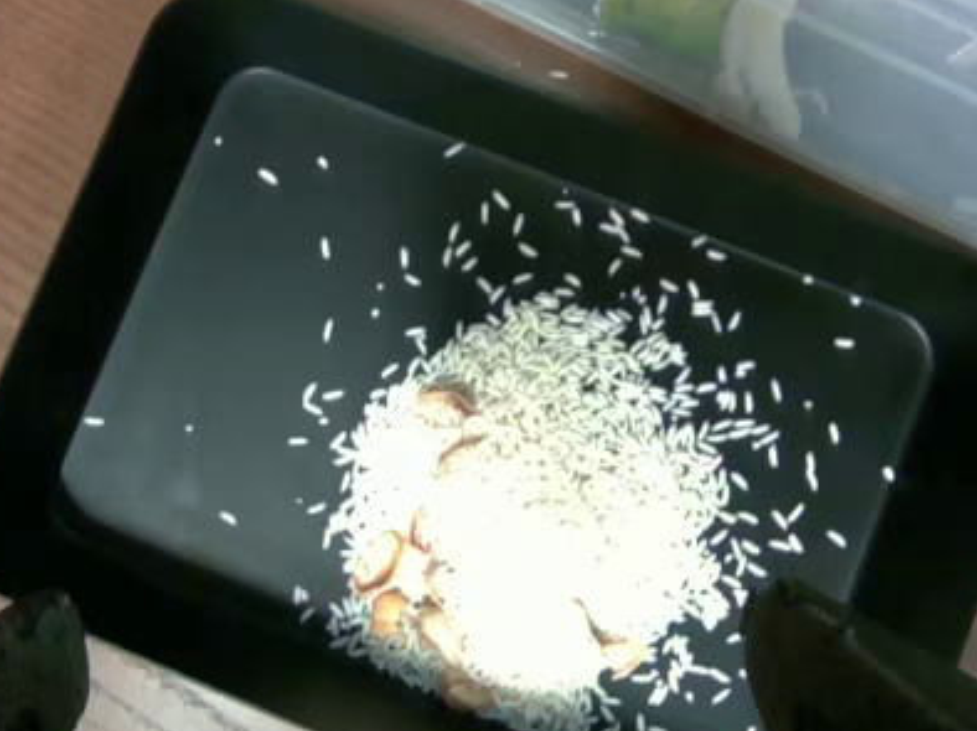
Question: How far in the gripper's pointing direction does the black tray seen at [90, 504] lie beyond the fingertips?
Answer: about 140 mm

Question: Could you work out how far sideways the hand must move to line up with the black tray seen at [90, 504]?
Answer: 103 mm to the left

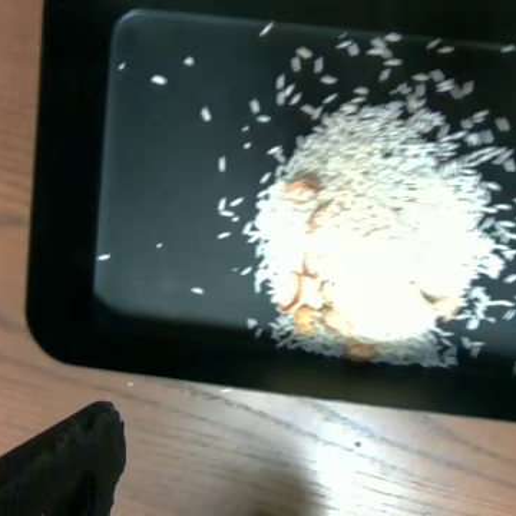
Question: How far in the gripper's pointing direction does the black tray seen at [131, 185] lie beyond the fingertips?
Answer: about 167 mm

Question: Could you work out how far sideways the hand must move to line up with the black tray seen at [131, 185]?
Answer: 100 mm to the left

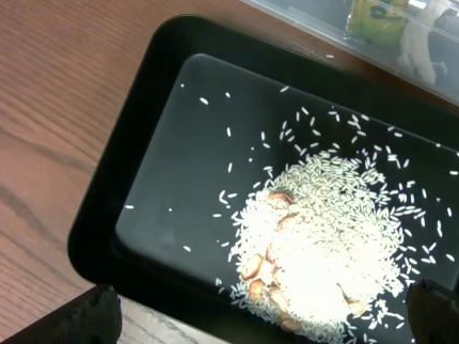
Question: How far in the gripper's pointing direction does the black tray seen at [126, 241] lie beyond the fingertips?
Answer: about 142 mm

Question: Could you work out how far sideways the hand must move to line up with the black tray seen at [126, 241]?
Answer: 101 mm to the left

